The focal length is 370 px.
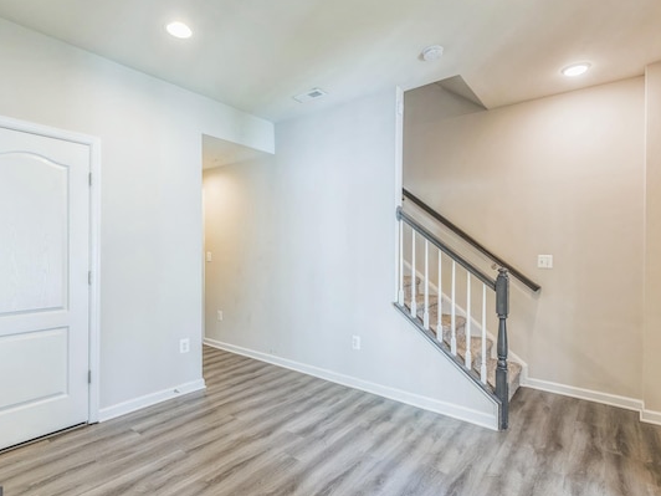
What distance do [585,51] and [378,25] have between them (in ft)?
4.91

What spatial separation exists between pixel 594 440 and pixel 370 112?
3.00m

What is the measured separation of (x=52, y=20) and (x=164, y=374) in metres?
2.65

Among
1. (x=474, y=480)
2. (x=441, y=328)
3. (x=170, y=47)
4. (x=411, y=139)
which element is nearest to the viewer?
(x=474, y=480)

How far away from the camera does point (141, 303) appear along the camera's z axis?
2.92 m

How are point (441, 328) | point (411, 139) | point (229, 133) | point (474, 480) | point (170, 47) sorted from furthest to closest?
point (411, 139) → point (229, 133) → point (441, 328) → point (170, 47) → point (474, 480)

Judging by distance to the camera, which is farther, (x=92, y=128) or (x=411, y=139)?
(x=411, y=139)

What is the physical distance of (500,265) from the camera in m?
3.60

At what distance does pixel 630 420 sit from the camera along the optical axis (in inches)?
113

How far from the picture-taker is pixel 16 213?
2.28m

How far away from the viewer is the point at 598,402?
321cm

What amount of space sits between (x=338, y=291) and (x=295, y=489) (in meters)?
1.87

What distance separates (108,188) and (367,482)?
8.65ft

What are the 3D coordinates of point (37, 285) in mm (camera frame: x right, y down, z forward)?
(-1952, 249, 2379)

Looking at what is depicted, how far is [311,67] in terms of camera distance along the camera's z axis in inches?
112

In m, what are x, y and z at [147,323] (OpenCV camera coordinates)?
(-1.50, 0.62, 2.96)

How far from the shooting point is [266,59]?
272 cm

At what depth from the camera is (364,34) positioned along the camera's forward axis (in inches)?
95.4

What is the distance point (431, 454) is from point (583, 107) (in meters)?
3.06

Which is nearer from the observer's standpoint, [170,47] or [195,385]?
[170,47]

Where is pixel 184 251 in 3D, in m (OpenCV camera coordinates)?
(-1.31, 0.03, 3.25)

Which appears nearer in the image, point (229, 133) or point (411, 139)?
point (229, 133)

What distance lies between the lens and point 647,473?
2.19 m
